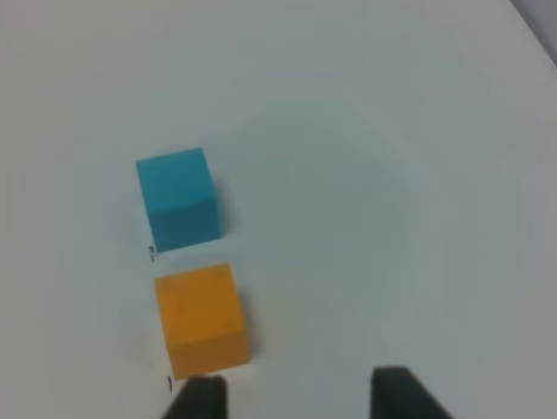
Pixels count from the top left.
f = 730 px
Is the spot at pixel (523, 141) farther from the camera than the blue cube near (178, 199)? (Y/N)
=> Y
Has the orange cube near (202, 320) got more than 70 centimetres of space between it and the camera? (Y/N)
=> N
Can you estimate how far the spot at pixel (61, 51) is from the blue cube near (178, 199) in centimetres?
=> 21.9 centimetres
I'm checking: the spot at pixel (21, 389) further than 91 centimetres from the camera? (Y/N)
=> N
